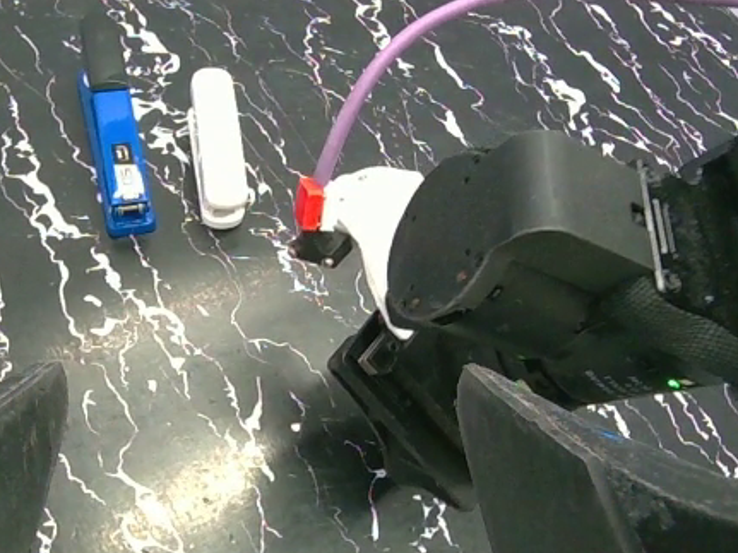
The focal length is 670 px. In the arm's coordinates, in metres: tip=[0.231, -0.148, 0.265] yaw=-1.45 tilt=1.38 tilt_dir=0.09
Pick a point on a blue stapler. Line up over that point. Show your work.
Blue stapler: at (115, 141)
Spot straight below the gripper: (186, 551)
Error right in the picture ≈ -0.064 m
Error up in the picture ≈ 0.242 m
Picture right, in the arm's axes = (cos(yaw), sin(yaw)) = (cos(-1.45), sin(-1.45)) = (0.121, -0.993)
Picture up, in the arm's axes = (-sin(yaw), cos(yaw)) = (0.993, 0.121)
Move = error right × picture right + error up × picture up = -0.064 × (0.121, -0.993) + 0.242 × (0.993, 0.121) = (0.233, 0.093) m
New position = tip + move = (0.231, -0.148) + (0.233, 0.093) = (0.464, -0.055) m
Length of the move = √(0.233² + 0.093²) = 0.251 m
Already lined up (within 0.02 m)? 0.251 ≥ 0.02, so no
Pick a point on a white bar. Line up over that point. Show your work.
White bar: at (220, 146)
Spot straight below the gripper: (186, 551)
Error right in the picture ≈ 0.003 m
Error up in the picture ≈ 0.244 m
Picture right, in the arm's axes = (cos(yaw), sin(yaw)) = (cos(-1.45), sin(-1.45)) = (0.121, -0.993)
Picture up, in the arm's axes = (-sin(yaw), cos(yaw)) = (0.993, 0.121)
Move = error right × picture right + error up × picture up = 0.003 × (0.121, -0.993) + 0.244 × (0.993, 0.121) = (0.243, 0.027) m
New position = tip + move = (0.231, -0.148) + (0.243, 0.027) = (0.474, -0.121) m
Length of the move = √(0.243² + 0.027²) = 0.244 m
Already lined up (within 0.02 m)? 0.244 ≥ 0.02, so no
